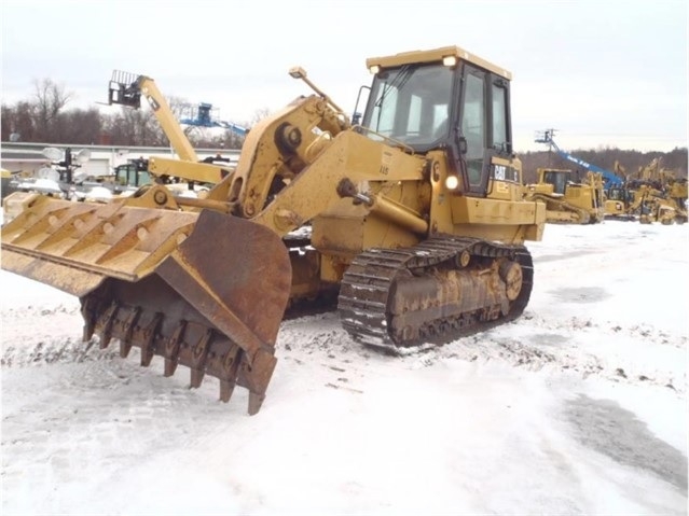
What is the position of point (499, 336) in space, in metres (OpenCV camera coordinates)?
(1.65, 0.84, 6.61)

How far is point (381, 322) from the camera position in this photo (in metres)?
5.30

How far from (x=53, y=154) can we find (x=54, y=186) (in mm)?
1080

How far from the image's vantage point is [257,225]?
3889 mm

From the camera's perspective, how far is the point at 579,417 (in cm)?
446

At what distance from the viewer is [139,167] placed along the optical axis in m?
13.8

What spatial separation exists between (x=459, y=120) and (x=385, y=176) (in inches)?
55.3

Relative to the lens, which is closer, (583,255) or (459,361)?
(459,361)

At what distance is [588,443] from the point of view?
404cm

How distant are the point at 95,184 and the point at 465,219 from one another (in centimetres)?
2096

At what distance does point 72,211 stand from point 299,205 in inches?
65.4

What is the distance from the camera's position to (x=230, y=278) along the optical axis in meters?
3.75

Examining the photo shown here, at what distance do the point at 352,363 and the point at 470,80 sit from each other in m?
3.44

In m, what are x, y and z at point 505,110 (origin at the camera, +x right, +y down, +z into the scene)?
(1.97, -1.81, 7.59)

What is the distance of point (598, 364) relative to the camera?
5.68 m

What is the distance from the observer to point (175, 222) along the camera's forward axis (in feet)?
12.2

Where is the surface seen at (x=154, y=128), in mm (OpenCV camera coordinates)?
(-17922, -12219, 58594)

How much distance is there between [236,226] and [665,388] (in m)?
3.79

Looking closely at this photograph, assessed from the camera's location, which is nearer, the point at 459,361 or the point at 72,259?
the point at 72,259

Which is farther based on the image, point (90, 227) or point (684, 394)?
point (684, 394)

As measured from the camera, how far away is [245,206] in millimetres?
4582

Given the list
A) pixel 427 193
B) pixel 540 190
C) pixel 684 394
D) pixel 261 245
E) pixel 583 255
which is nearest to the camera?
pixel 261 245

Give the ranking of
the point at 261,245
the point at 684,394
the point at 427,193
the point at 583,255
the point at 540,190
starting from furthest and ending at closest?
the point at 540,190
the point at 583,255
the point at 427,193
the point at 684,394
the point at 261,245
